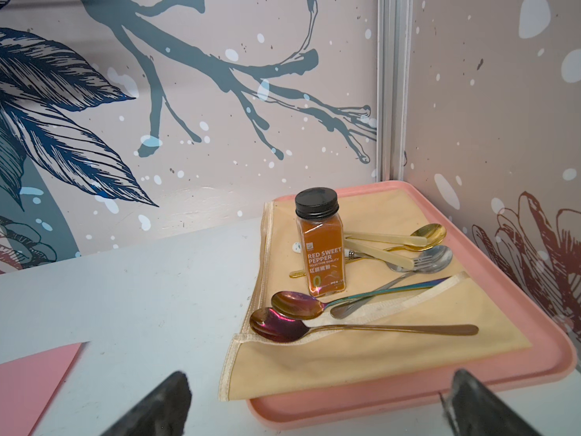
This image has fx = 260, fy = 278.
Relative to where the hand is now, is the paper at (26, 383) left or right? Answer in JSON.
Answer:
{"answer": "left"}
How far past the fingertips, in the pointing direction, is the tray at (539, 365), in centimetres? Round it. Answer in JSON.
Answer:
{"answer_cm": 8}
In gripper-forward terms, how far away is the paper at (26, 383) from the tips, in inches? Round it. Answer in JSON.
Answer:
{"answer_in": 4}
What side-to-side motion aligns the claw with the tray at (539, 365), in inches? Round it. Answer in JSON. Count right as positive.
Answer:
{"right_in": 7}
